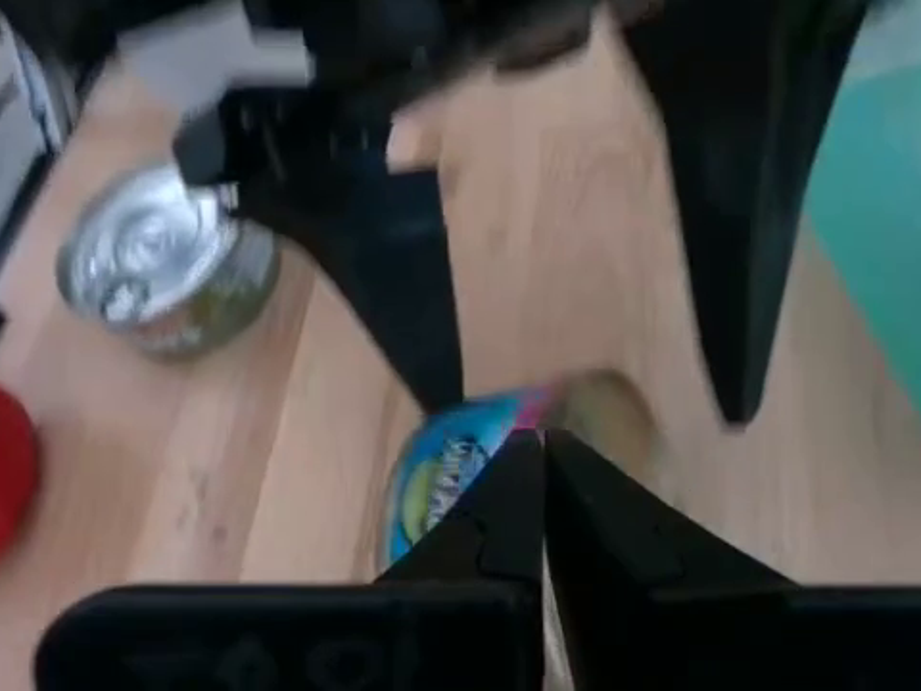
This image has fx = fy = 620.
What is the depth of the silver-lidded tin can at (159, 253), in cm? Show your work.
Actual span ≈ 8.2 cm
Opposite edges: (85, 212), (260, 308)
Span in the image = √((260 - 85)² + (308 - 212)²) = 200 px
Distance = focal length × actual span / span in the image = 620 × 8.2 / 200 = 25.4 cm
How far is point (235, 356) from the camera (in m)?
0.26
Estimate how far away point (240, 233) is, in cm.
24.4
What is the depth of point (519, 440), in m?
0.10
